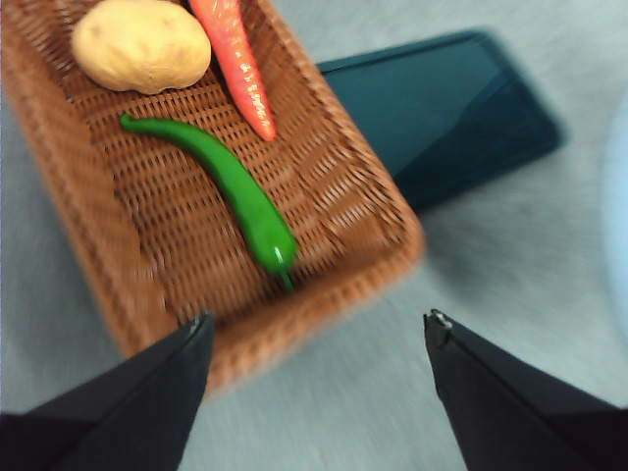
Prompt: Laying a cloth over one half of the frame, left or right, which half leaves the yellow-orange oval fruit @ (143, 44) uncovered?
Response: right

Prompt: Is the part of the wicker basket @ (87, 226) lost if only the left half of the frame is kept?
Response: no

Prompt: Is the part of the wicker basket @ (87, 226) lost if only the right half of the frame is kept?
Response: yes

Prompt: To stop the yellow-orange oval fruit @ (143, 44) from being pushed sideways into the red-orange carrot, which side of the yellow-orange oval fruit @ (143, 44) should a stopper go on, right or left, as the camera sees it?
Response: right

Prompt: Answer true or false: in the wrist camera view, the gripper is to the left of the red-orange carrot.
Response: false

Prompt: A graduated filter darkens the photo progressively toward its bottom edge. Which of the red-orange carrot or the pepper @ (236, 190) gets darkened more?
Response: the pepper

